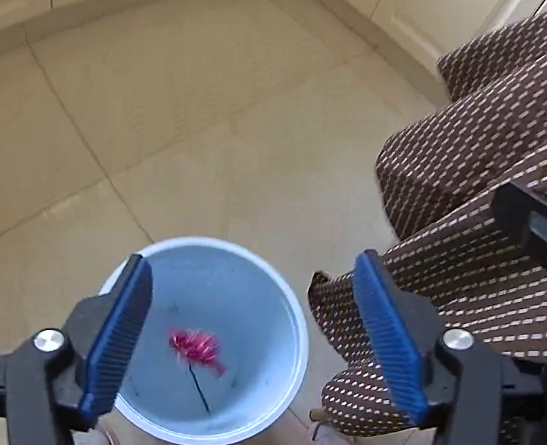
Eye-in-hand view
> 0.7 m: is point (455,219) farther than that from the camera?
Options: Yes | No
No
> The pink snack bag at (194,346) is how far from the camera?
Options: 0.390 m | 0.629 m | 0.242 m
0.629 m
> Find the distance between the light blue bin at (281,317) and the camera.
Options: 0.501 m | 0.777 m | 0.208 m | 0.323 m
0.501 m
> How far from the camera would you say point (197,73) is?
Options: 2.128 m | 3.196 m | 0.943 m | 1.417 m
0.943 m
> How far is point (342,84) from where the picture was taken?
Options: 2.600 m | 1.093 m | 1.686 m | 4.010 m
1.093 m
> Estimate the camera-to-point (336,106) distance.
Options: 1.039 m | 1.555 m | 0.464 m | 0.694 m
1.039 m
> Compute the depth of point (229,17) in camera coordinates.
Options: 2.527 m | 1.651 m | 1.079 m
1.079 m
